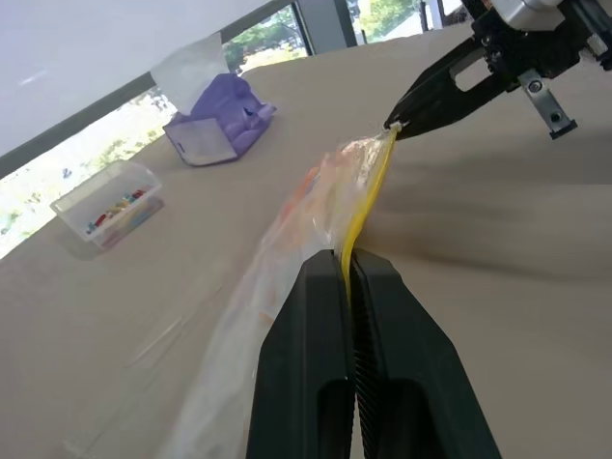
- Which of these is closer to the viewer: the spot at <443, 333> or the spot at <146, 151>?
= spot at <443, 333>
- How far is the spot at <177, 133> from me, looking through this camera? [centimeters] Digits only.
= 44.3
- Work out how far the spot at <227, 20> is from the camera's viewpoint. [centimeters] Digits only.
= 91.7
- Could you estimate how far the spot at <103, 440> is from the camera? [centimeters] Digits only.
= 21.2
